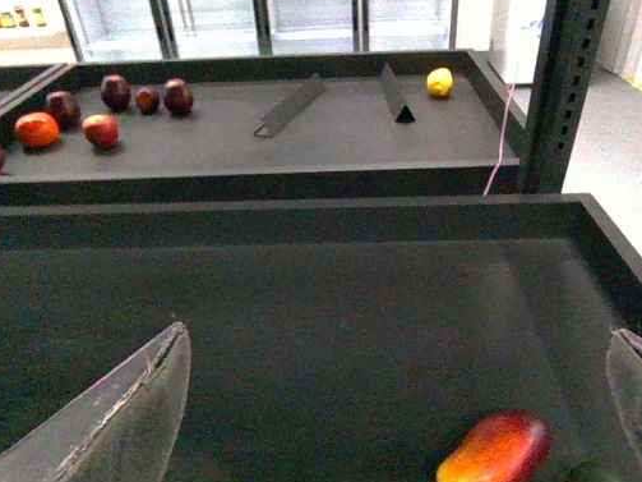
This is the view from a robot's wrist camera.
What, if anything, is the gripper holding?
Nothing

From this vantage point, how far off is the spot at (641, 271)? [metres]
0.63 metres

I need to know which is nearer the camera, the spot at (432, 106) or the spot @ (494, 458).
The spot @ (494, 458)

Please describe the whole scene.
Two dark, shallow trays or shelves with raised rims sit one behind the other, with the edges of a gripper showing at the lower left and right. The nearer one is mostly empty apart from a red and yellow fruit-like object and a dark green one near the bottom right. The farther one holds several red and dark purple round items on the left, a yellow one on the right and two dark flat strips between them, with more shelving in the background.

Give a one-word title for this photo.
Produce

